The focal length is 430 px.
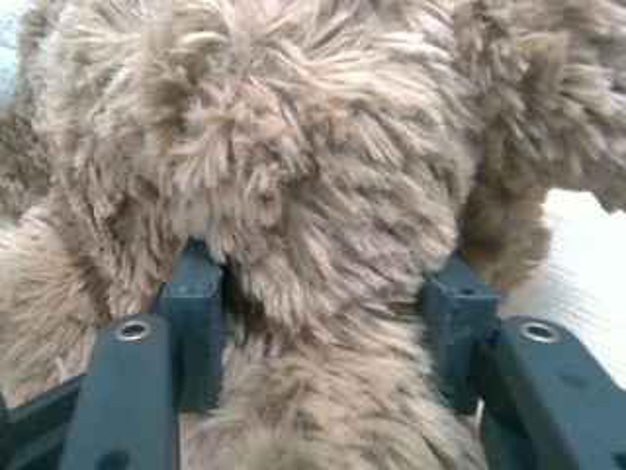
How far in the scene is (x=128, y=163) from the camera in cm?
8.2

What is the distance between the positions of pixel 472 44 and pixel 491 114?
0.013 meters

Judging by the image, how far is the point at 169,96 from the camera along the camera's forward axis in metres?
0.076

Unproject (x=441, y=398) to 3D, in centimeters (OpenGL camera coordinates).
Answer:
(2.3, -2.9, -7.8)

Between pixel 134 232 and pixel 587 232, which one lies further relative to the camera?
pixel 587 232

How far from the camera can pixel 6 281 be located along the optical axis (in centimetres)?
9.4

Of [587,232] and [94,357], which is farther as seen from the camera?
[587,232]

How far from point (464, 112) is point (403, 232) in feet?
0.081

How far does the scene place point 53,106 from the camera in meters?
0.087

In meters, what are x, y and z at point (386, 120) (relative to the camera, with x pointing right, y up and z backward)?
(0.012, 0.020, -0.074)

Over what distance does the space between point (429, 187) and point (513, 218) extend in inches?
1.09

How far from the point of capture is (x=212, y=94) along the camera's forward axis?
0.075 meters

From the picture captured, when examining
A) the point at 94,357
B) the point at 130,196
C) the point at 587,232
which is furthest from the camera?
the point at 587,232

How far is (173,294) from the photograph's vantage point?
0.070m

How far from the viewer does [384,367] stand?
7.7 centimetres

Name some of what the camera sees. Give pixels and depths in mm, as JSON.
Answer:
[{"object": "bear", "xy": [270, 147], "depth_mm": 74}]

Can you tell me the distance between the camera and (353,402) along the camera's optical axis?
2.91 inches

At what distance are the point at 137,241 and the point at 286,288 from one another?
1.37 inches
